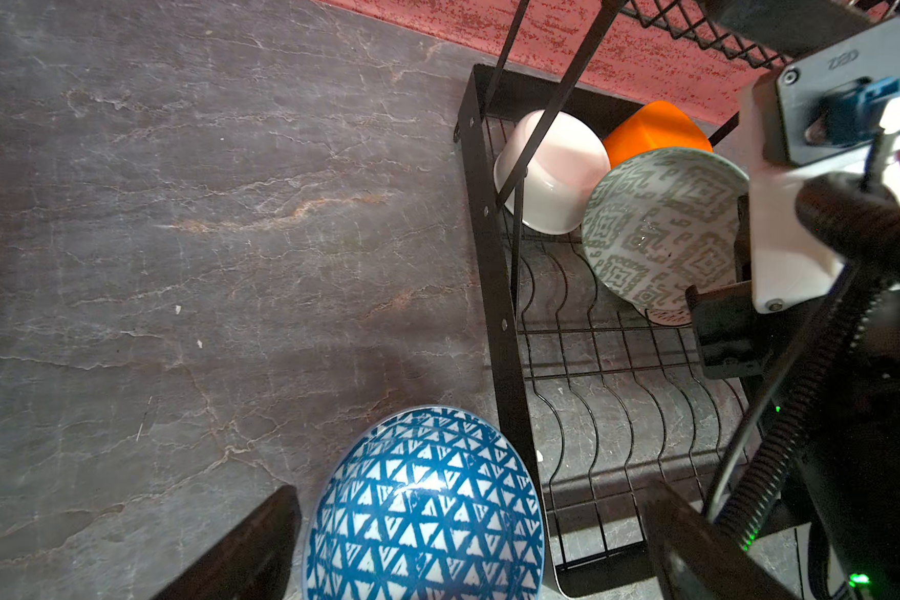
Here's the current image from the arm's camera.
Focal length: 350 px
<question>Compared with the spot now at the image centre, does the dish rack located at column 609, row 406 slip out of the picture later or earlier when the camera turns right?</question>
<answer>later</answer>
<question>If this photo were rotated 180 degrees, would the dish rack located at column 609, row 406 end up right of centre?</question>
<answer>no</answer>
